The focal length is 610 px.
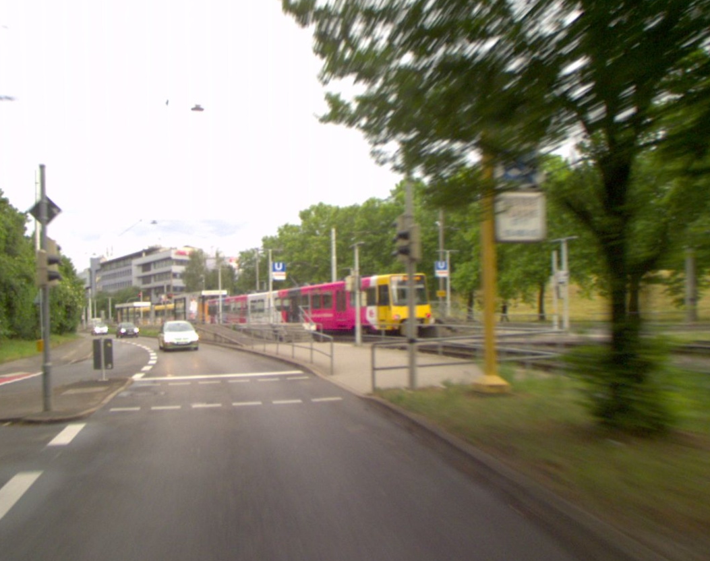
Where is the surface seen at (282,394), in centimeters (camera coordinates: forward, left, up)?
(1243, 161, -235)

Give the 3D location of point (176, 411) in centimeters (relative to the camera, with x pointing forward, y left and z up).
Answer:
(1040, 324, -233)

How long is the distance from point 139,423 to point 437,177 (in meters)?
5.78

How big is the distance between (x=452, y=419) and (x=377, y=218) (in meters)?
66.2

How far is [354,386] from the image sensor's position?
13.2 metres

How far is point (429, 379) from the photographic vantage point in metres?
13.8

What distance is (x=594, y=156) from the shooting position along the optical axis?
6.45 metres

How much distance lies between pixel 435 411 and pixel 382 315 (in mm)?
25622

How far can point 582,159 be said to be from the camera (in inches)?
285

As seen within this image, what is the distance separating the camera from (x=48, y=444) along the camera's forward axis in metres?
7.61

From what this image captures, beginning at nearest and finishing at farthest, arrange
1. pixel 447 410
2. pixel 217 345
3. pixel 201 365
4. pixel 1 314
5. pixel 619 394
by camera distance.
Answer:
pixel 619 394, pixel 447 410, pixel 201 365, pixel 1 314, pixel 217 345

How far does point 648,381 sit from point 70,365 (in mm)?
21188

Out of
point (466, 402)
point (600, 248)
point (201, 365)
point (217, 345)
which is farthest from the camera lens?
point (217, 345)

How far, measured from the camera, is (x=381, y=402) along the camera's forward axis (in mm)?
9945

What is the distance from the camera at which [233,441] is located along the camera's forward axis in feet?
25.7

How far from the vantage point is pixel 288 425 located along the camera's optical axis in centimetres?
890

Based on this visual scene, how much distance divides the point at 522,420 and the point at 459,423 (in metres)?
0.89

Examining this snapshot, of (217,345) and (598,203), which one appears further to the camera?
(217,345)

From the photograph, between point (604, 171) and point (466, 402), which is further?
point (466, 402)

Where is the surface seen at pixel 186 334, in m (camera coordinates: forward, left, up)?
(28.60, 8.37, -2.61)

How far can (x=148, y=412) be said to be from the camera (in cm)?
1031

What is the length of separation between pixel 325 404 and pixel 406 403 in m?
1.79

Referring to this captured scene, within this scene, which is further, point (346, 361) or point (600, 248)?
point (346, 361)
